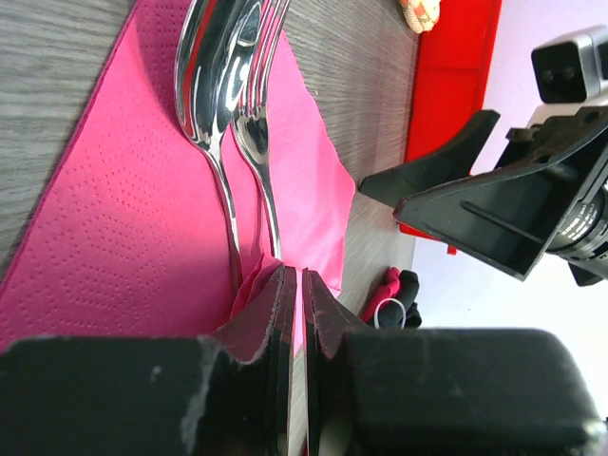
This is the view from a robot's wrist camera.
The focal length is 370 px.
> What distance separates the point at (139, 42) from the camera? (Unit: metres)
0.086 metres
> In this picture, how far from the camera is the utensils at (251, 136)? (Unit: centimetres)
12.9 centimetres
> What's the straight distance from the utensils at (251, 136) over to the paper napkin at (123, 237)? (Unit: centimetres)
5.7 centimetres
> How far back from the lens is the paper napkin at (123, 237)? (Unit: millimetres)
91 millimetres
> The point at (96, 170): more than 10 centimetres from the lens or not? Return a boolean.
false
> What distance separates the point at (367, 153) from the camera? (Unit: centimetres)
29.5 centimetres
